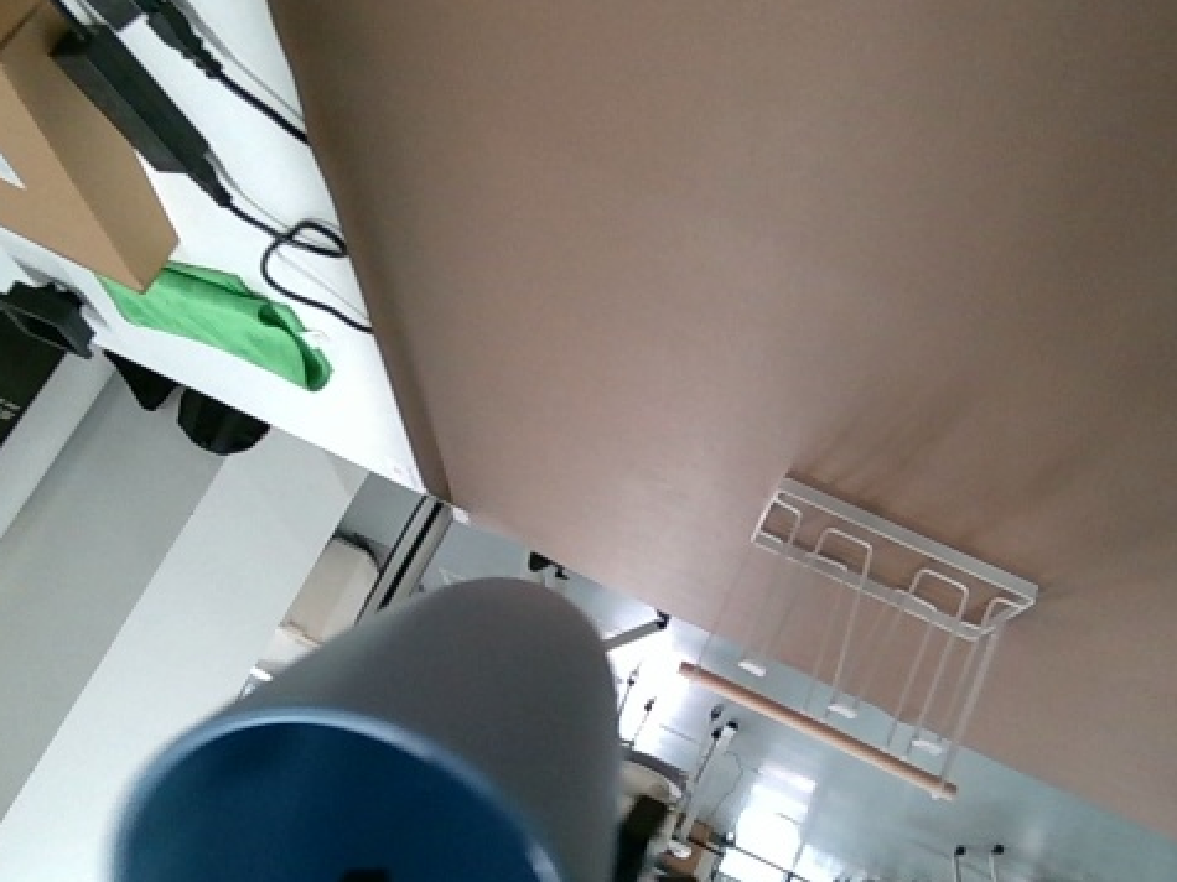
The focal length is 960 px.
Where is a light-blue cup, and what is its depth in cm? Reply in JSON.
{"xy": [437, 749], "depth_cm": 14.1}
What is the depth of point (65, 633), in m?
2.530
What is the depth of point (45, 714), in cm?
249.3
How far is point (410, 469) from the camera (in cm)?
123.1
